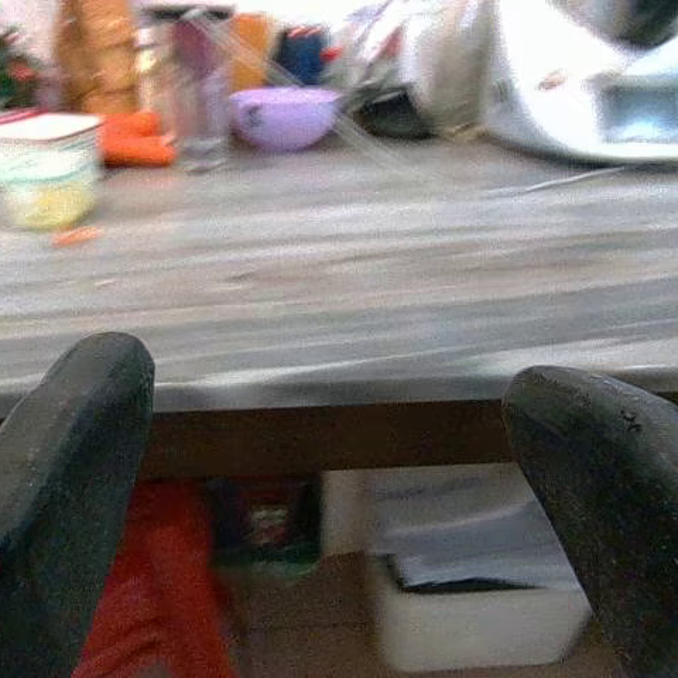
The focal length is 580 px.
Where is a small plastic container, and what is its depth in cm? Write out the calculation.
Position in the image: (47, 187)
Edges: (4, 193), (95, 188)
Size in the image = √((95 − 4)² + (193 − 188)²) = 91 px
True size ≈ 7.5 cm
Distance from the camera = focal length × true size ÷ size in the image = 580 × 7.5 ÷ 91 = 47.8 cm
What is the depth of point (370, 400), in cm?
27.4
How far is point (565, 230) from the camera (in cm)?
44.5
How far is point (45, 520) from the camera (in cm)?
6.1
